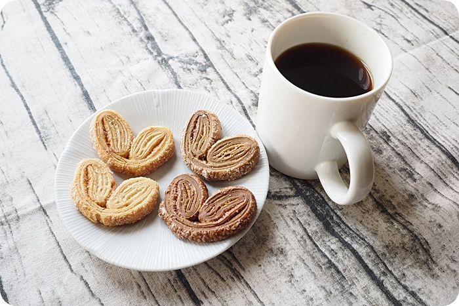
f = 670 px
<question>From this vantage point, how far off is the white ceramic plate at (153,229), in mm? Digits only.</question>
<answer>466</answer>
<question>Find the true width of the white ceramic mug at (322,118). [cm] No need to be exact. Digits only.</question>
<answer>8</answer>
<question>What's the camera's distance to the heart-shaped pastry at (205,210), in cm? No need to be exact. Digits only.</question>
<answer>47</answer>
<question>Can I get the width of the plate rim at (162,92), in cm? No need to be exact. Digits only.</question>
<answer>16</answer>
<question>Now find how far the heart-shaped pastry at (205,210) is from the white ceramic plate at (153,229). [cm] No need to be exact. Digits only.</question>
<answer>4</answer>
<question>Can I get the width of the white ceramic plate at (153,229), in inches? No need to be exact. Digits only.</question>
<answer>5</answer>
